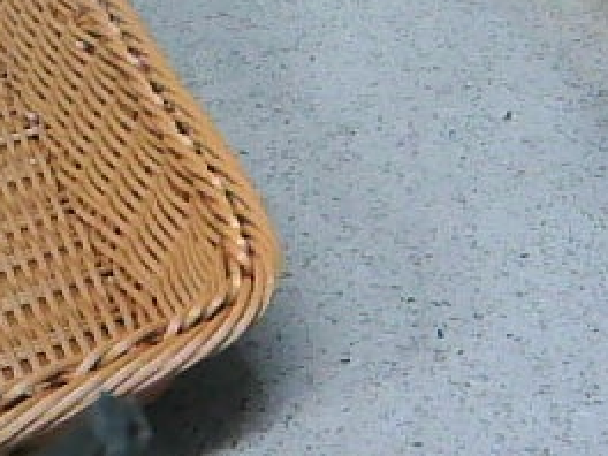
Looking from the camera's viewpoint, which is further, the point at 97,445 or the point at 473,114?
the point at 473,114

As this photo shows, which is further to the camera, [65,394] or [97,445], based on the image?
[65,394]

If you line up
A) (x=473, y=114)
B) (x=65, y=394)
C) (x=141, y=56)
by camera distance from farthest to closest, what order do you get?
(x=473, y=114) → (x=141, y=56) → (x=65, y=394)

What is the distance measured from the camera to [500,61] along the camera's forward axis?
47.4cm

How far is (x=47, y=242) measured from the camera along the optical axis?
0.393m

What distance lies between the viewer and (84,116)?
1.324 ft

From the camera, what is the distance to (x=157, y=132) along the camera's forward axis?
0.358m

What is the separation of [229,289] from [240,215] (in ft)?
0.089

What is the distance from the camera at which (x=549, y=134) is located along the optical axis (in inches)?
17.25

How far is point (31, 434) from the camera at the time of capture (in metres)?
0.282

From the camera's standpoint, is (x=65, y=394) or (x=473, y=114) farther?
(x=473, y=114)

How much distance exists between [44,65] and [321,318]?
0.143 meters

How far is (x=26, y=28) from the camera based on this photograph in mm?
447

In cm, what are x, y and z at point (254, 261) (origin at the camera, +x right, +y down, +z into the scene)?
(-1.3, 0.9, 31.1)

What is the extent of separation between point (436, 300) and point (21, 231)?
143 millimetres

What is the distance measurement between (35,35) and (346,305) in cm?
15.8

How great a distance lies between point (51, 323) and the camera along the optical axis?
367 millimetres

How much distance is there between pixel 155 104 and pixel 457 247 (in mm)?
116

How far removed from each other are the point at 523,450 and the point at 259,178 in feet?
0.501

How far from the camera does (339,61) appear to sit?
0.482 meters

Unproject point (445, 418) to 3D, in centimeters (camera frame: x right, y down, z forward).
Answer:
(4.4, 5.9, 34.7)

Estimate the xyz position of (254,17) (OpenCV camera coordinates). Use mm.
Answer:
(-21, -93, 508)

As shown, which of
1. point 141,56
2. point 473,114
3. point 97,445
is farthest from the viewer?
point 473,114
